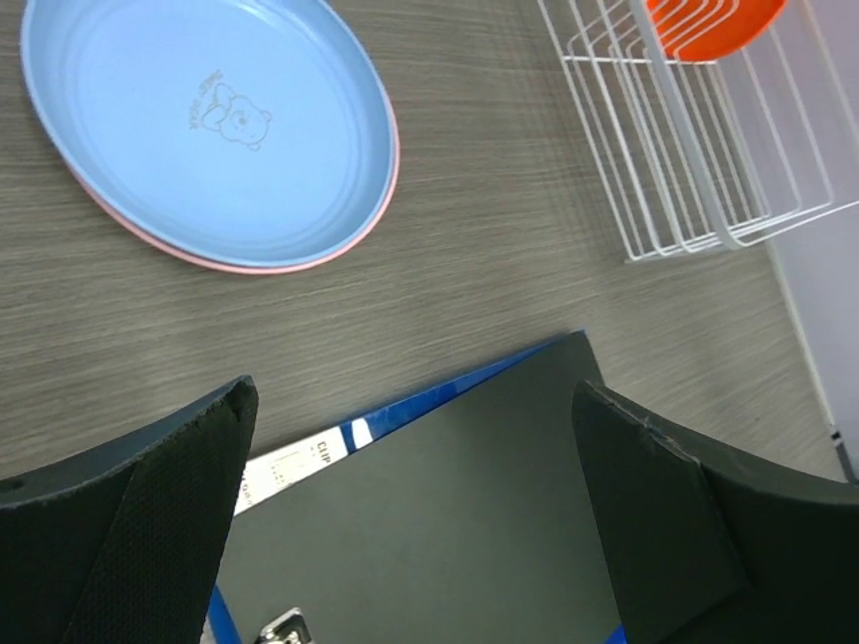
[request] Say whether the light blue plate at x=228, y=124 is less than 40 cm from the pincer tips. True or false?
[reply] True.
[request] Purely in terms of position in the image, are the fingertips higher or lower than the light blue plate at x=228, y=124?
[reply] Lower.
